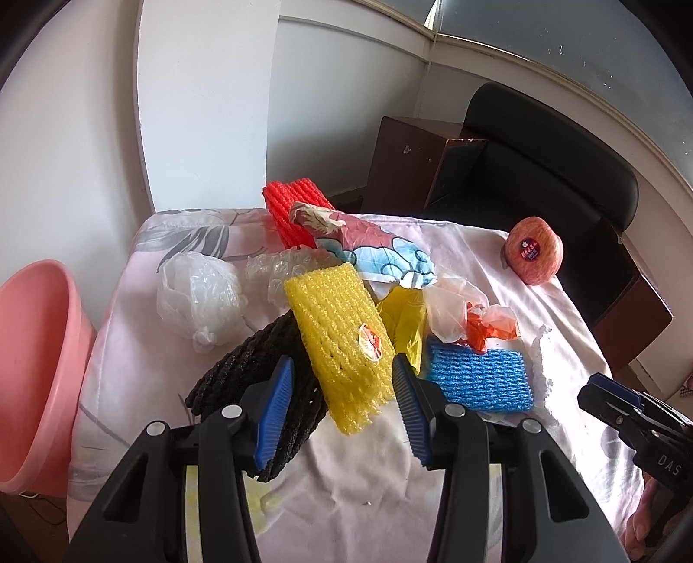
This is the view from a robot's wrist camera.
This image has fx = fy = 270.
Operator: Estimate, in the real 3D scene, the distance from point (538, 267) to point (120, 316). Roughly is fine. Write numbers in words.
Robot: Sixteen inches.
Operator: What's the z-distance of point (328, 397) from the camera? Roughly is fine. Write numbers in words.
Robot: Five inches.
Operator: What is the distance between the camera and point (258, 272)? Roughly is fine. Write numbers in words.
Robot: Six inches.
